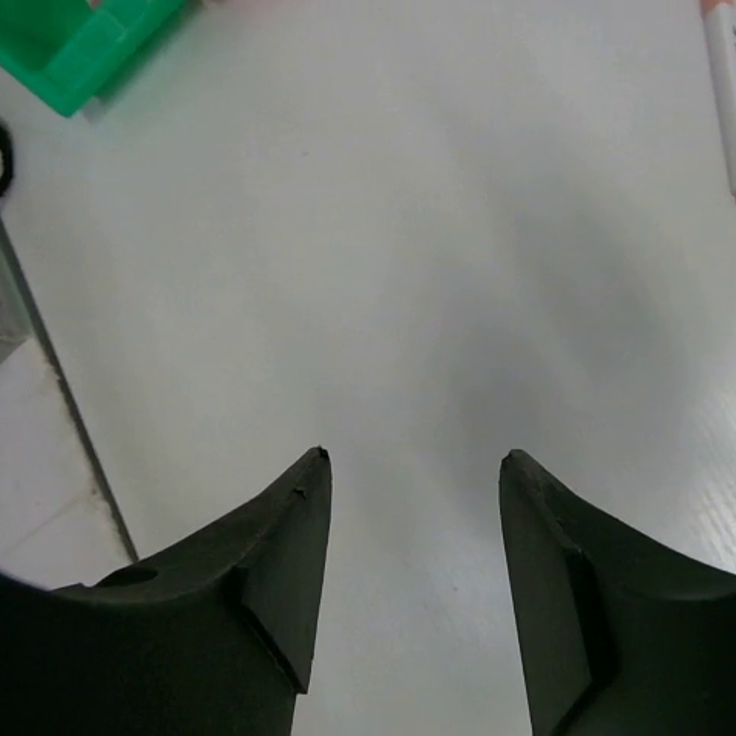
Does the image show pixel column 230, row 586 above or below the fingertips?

Below

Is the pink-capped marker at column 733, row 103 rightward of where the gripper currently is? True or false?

True

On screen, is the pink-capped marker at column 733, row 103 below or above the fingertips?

Above

